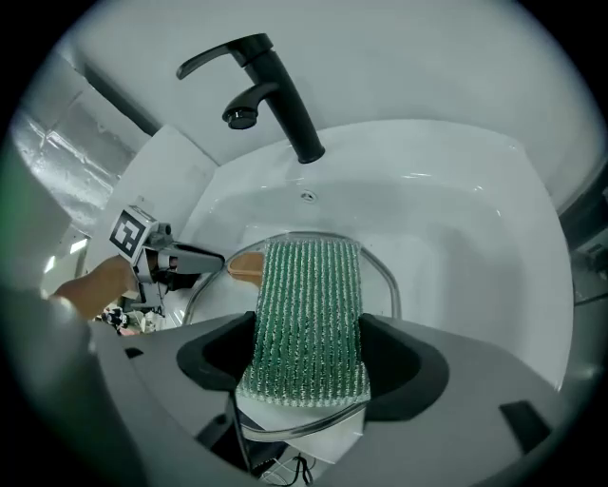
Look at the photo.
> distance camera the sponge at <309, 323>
8.0 cm.
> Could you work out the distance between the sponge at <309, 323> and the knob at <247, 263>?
9.7 cm.
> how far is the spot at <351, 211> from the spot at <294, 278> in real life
15.4 cm.
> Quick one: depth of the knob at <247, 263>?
14.8 cm.
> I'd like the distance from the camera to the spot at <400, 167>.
13.8 cm.
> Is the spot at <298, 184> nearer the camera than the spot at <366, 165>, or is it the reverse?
The spot at <366, 165>.
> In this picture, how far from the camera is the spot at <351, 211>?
20.8 cm.
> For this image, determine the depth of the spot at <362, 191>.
17.2 cm.
